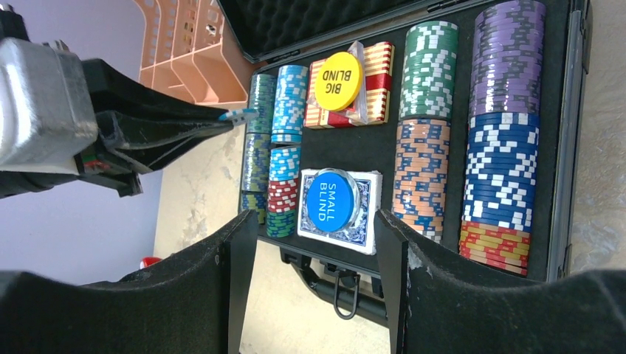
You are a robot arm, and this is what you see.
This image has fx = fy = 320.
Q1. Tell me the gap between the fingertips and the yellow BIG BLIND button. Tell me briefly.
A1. Roughly 6.2 inches.

